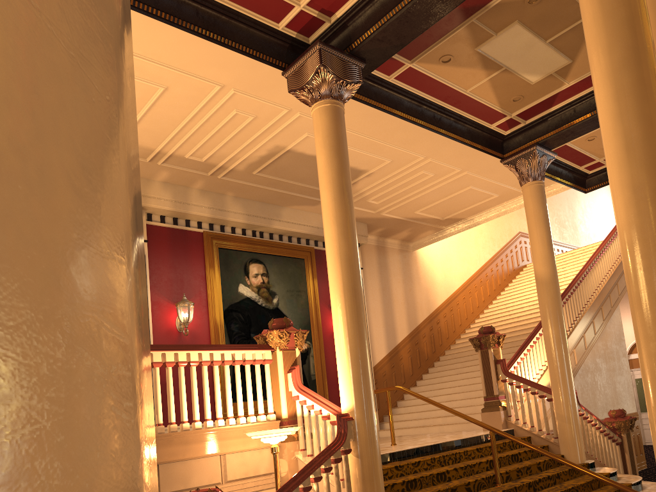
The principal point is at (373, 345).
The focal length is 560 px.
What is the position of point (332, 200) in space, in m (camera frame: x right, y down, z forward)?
(-0.43, -1.50, 5.79)

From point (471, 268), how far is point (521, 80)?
29.4 feet

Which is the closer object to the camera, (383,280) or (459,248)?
(383,280)

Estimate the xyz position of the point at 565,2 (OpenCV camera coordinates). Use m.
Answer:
(2.06, -3.72, 6.05)

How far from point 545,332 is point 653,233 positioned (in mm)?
5825

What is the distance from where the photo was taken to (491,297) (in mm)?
16703

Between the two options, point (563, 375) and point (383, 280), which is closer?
point (563, 375)

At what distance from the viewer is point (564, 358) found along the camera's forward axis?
852 centimetres

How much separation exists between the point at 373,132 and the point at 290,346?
3955 millimetres

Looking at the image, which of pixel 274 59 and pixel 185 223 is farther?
pixel 185 223

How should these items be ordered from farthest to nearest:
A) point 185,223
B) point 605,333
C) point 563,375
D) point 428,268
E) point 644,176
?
1. point 428,268
2. point 605,333
3. point 185,223
4. point 563,375
5. point 644,176

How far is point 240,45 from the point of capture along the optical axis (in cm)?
574

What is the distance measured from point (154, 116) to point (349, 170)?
3305mm

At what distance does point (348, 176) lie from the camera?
591 cm

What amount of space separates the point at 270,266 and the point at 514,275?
947 cm

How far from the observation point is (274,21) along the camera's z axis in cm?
581

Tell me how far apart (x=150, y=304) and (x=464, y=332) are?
8858 millimetres

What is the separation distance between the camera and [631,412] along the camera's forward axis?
13207 mm

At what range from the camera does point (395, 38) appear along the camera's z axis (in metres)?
5.83

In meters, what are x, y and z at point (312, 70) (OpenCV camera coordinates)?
(-0.66, -2.87, 5.81)

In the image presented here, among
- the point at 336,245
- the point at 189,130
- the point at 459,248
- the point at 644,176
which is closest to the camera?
the point at 644,176

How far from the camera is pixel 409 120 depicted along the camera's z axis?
7.56 m

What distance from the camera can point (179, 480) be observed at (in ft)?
18.1
